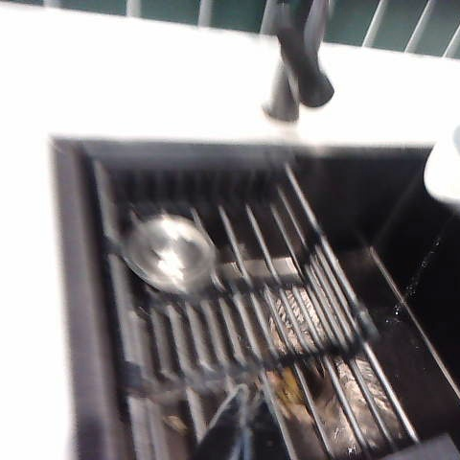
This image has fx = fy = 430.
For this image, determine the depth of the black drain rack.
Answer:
about 51.4 cm
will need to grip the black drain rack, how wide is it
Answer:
about 19.7 cm
